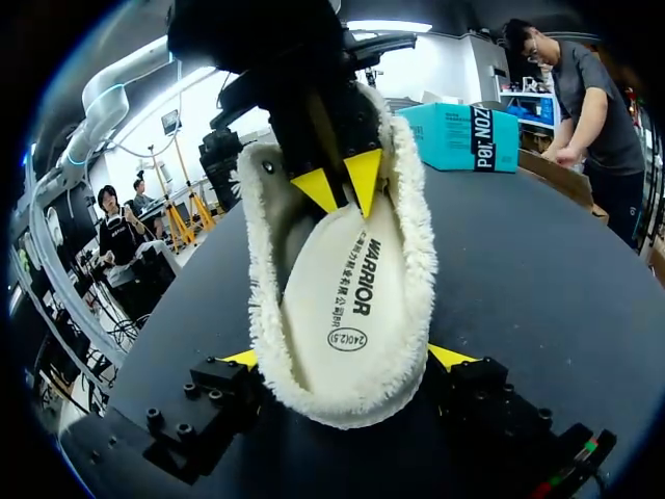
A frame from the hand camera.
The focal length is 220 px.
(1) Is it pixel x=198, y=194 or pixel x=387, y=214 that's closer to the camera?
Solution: pixel x=387, y=214
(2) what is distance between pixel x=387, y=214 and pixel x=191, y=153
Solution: 3767 mm
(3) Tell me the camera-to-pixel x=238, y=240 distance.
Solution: 266 mm
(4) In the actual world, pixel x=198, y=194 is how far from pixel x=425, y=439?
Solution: 3517 mm
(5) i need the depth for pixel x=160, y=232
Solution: 2499 mm
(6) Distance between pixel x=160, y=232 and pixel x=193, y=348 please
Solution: 3749 mm
